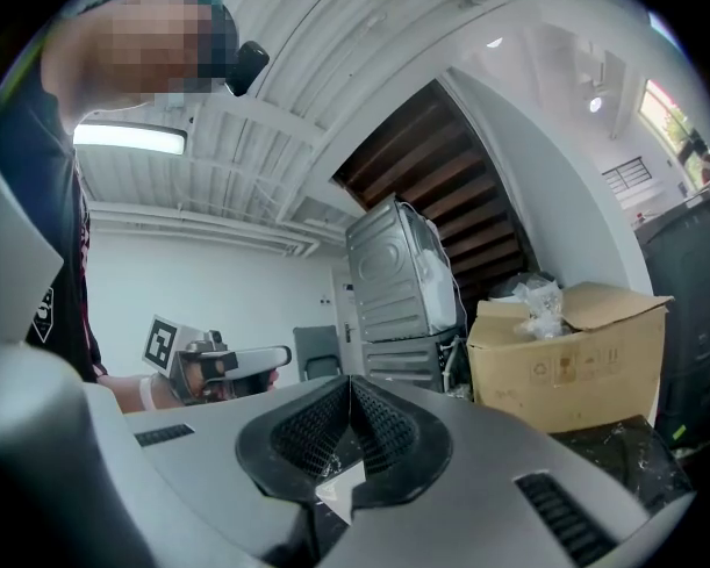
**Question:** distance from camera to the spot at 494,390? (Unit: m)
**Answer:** 0.34 metres

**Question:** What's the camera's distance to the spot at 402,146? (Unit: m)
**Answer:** 1.29 metres

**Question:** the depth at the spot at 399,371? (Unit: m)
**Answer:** 0.86 metres

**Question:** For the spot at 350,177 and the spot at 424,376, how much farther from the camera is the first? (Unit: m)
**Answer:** 0.85 metres

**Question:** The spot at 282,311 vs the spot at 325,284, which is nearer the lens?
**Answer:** the spot at 282,311

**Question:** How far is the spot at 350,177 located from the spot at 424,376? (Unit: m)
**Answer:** 1.79 metres

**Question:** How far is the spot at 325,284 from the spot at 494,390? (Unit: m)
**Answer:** 2.60 metres

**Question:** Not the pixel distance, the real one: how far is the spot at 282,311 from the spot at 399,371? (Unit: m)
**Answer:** 1.81 metres

